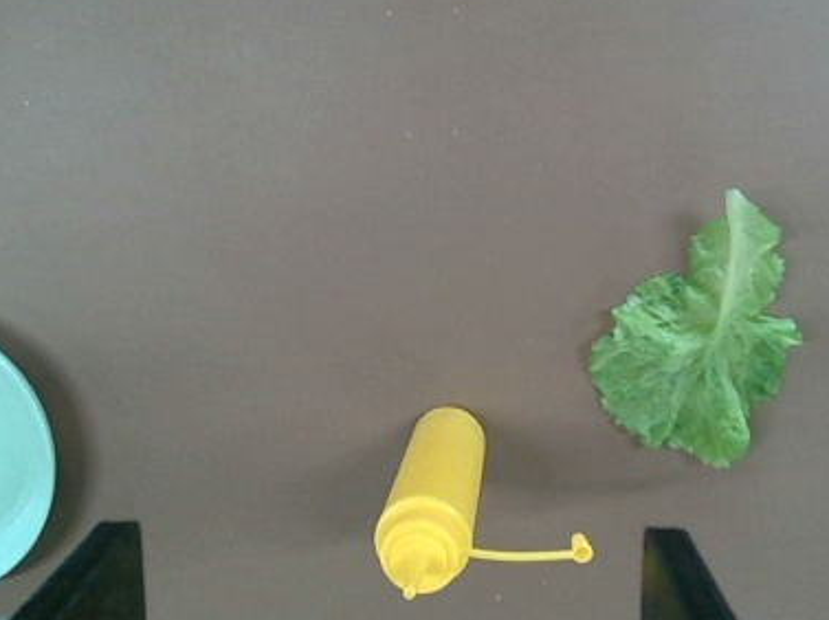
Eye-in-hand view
Operator: Filling the blank in 'the leaf at [693, 355] is to the ___ of the yellow squeeze bottle at [423, 539]', which word makes it false, right or left?
A) right B) left
Robot: B
Operator: If the image is split into two equal columns numbered 0 and 1 from the left, which holds the leaf at [693, 355], column 0 or column 1?
A) column 0 B) column 1
Robot: B
